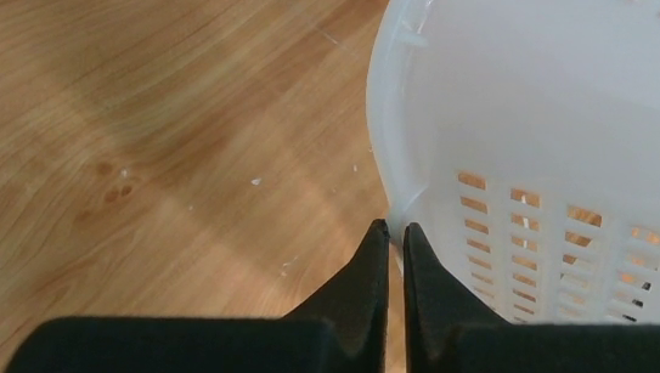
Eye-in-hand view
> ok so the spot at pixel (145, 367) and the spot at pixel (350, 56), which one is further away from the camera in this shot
the spot at pixel (350, 56)
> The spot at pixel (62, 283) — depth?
around 20.8 cm
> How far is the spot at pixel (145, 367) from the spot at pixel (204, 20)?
around 20.2 cm
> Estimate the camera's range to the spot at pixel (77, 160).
around 20.5 cm
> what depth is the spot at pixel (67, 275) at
around 20.8 cm
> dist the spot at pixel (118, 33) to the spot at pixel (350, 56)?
around 9.6 cm
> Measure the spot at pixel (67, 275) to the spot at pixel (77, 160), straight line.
around 4.2 cm
